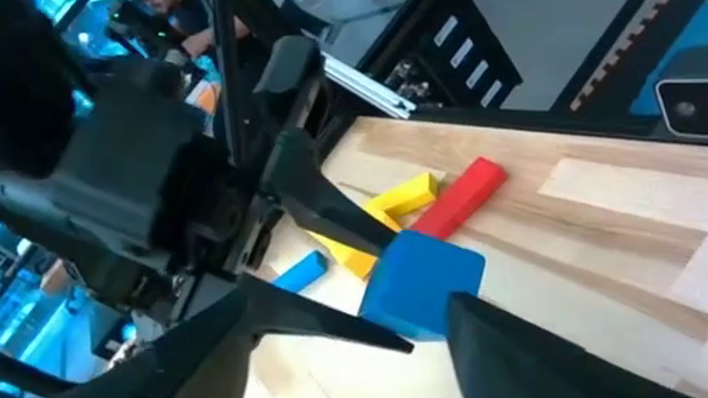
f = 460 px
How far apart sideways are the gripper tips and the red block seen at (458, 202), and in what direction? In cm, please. 11.0 right
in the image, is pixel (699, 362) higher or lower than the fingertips lower
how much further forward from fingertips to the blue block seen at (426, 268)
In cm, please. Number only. 4.4
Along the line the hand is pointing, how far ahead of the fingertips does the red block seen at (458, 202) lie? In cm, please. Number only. 26.5
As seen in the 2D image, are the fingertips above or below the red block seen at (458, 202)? below
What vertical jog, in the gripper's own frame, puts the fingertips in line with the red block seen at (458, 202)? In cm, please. 5.3 down
